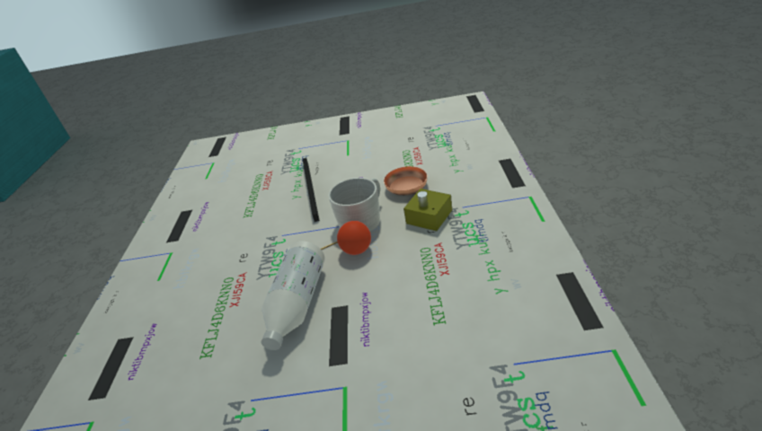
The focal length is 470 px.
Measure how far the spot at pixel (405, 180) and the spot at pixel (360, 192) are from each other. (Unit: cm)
12.9 cm
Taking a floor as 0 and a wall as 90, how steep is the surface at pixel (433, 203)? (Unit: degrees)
0°
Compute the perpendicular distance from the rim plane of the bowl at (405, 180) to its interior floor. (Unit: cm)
2.0 cm
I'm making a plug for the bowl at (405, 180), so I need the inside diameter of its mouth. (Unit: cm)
9.4 cm
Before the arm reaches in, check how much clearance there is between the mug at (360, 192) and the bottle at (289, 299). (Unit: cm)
9.4 cm
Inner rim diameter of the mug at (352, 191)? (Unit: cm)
9.0 cm
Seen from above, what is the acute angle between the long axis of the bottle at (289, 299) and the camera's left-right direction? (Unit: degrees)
81°
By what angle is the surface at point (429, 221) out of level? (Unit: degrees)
90°
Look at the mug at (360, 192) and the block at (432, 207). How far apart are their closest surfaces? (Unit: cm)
5.1 cm
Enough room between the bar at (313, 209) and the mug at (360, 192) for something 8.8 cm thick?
no
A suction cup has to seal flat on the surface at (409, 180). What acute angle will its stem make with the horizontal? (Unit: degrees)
89°
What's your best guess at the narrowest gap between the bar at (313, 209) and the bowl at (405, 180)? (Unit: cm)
15.4 cm
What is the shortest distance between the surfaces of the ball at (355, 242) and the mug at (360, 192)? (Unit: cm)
0.9 cm
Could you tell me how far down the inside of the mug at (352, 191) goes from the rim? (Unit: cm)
7.6 cm
